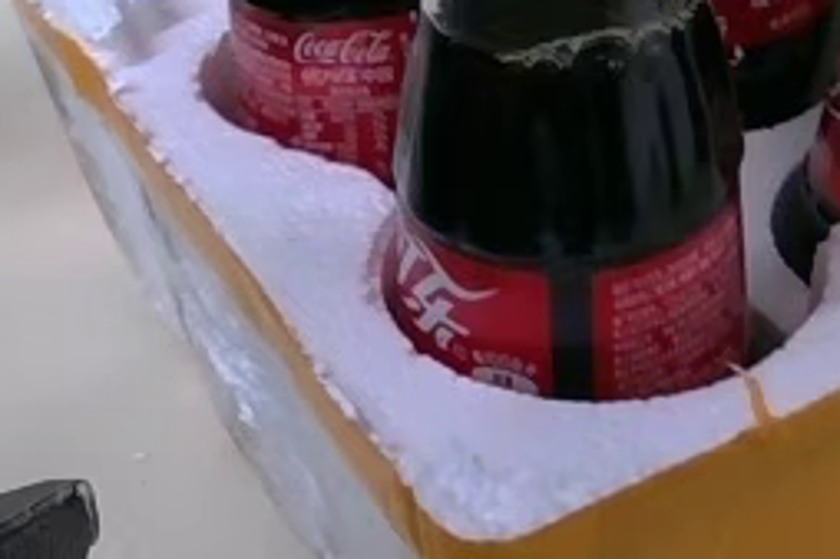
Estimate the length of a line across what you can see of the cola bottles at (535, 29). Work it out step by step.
Actual span ≈ 3.7 cm
Edge pixels: (418, 29), (719, 29)
Span in the image = 719 - 418 = 301 px
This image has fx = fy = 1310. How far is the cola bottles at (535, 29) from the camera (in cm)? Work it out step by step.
Depth = focal length · actual span / span in the image = 1310 · 3.7 / 301 = 16.1 cm
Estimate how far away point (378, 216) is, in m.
0.206
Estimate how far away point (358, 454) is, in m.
0.180
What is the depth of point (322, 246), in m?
0.202
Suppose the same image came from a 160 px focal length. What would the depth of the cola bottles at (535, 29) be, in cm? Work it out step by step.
Depth = focal length · actual span / span in the image = 160 · 3.7 / 301 = 2.0 cm
